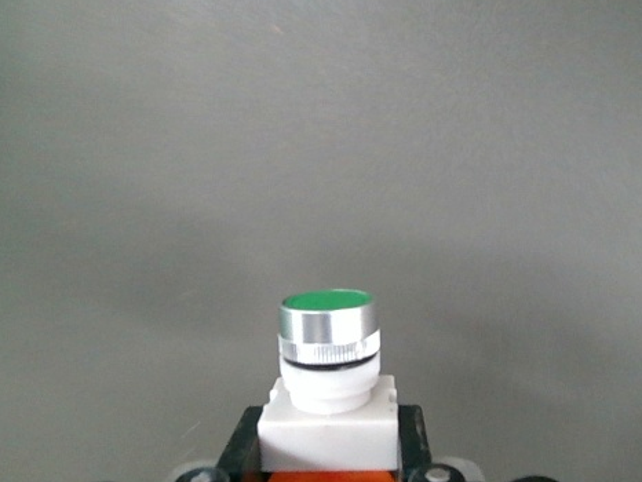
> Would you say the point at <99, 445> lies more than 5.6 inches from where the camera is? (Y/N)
Y
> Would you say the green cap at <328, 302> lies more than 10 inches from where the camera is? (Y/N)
N
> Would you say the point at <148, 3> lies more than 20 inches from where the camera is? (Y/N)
N
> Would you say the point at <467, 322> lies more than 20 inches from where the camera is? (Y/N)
N
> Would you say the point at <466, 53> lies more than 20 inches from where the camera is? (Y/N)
N
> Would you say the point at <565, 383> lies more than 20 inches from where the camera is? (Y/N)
N
